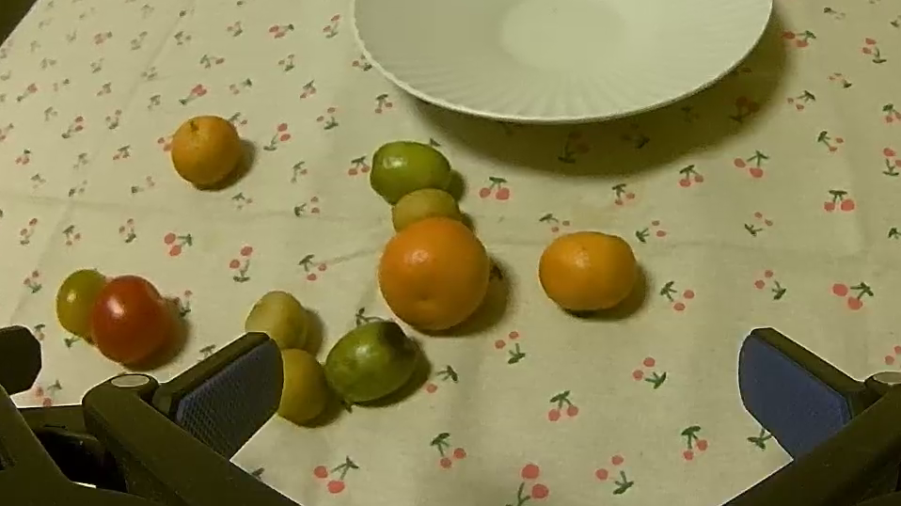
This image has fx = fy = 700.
Prompt: Does the mandarin measure more than 8cm in width?
Response: no

Prompt: Does the mandarin have to move left or right to be centred horizontally in the picture?
Response: left

